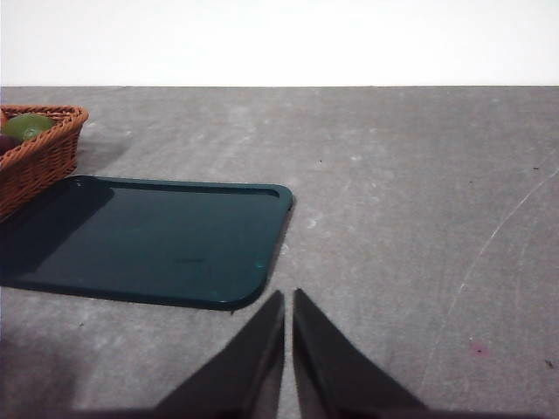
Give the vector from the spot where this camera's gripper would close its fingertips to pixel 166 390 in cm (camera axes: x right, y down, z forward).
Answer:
(-7.0, 7.6, 10.6)

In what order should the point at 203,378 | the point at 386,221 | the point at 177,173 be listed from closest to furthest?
the point at 203,378, the point at 386,221, the point at 177,173

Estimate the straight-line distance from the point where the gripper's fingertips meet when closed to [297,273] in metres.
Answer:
0.182

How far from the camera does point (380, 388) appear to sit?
0.233 feet

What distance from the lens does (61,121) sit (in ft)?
1.419

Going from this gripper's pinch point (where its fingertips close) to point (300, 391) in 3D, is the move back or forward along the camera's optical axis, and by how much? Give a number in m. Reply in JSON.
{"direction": "back", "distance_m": 0.018}

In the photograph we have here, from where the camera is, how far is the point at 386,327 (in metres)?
0.256

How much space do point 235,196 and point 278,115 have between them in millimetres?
236

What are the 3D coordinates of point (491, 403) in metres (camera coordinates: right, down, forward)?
(0.109, 0.105, 0.211)

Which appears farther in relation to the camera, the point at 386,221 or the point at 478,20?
the point at 478,20

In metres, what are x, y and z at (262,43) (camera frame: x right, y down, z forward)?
(-0.041, -0.284, 0.678)

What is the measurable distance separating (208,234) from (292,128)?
252 millimetres

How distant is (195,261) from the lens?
31.8 centimetres

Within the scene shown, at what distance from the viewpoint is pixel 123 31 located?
2.338ft

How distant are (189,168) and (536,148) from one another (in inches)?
15.79

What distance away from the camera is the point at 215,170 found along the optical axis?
45.7 centimetres

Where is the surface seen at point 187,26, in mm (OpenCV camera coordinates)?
(-172, -316, 686)

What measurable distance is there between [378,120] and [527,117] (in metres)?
0.194

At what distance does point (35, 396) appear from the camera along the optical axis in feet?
0.755

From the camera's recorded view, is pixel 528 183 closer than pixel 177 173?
Yes

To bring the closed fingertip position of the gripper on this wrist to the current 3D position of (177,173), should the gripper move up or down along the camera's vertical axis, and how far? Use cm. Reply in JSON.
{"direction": "up", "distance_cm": 7.0}

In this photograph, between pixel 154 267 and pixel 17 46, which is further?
pixel 17 46

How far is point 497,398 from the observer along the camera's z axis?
21.3 cm

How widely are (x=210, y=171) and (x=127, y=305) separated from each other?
8.04 inches

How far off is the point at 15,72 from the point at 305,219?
0.773m

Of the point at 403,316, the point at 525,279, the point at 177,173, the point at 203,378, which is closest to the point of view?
the point at 203,378

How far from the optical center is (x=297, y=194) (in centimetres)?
40.3
